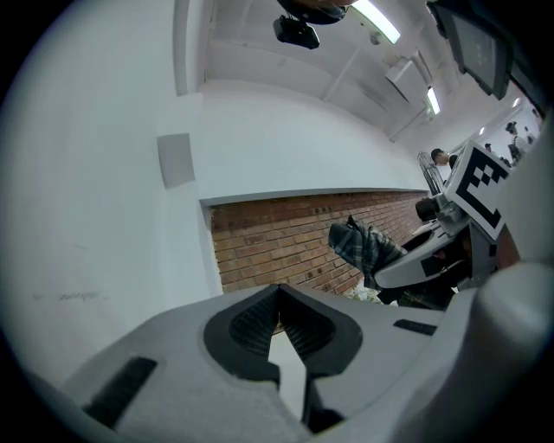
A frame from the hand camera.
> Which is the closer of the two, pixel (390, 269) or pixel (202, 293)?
Pixel (390, 269), by the look of it.
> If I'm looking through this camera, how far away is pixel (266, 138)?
Roughly 84.9 centimetres.
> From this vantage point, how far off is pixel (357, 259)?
About 15.9 centimetres from the camera.
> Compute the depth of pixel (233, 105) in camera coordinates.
90.0 centimetres from the camera.
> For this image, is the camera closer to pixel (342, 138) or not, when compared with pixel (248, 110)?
No.
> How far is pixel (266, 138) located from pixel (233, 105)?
53.6 centimetres
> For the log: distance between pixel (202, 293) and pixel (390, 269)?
About 55.4 centimetres apart.
